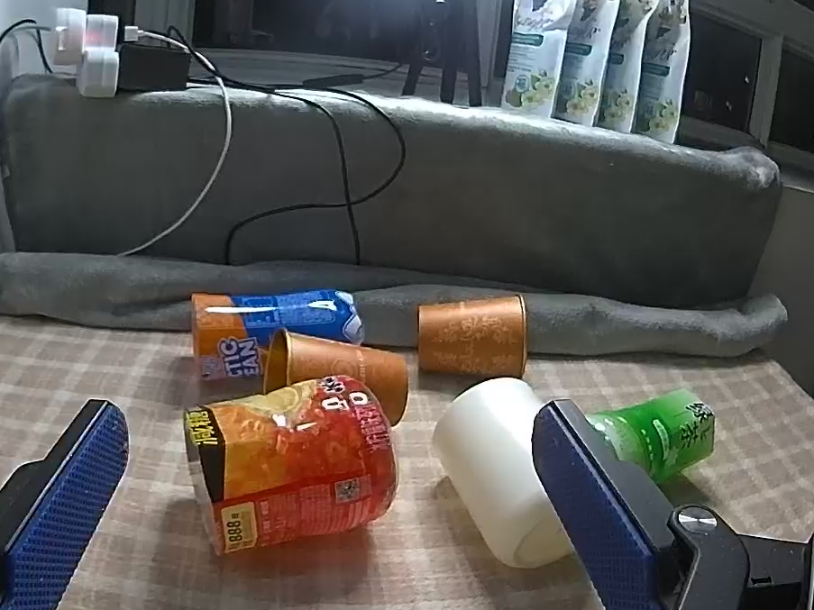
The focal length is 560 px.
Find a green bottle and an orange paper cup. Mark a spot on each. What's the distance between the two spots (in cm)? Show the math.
Green bottle: at (667, 432), depth ≈ 29.2 cm
Orange paper cup: at (297, 359), depth ≈ 33.2 cm
Offset across the image ≈ 23.8 cm
Depth offset = 33.2 - 29.2 = 4.0 cm
Total distance = √(offset across the image² + depth offset²) = √(23.8² + 4.0²) = 24.1 cm
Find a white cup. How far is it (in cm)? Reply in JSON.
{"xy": [482, 436], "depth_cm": 28.5}
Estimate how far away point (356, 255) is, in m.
0.504
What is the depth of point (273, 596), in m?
0.238
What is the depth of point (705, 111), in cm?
124.4
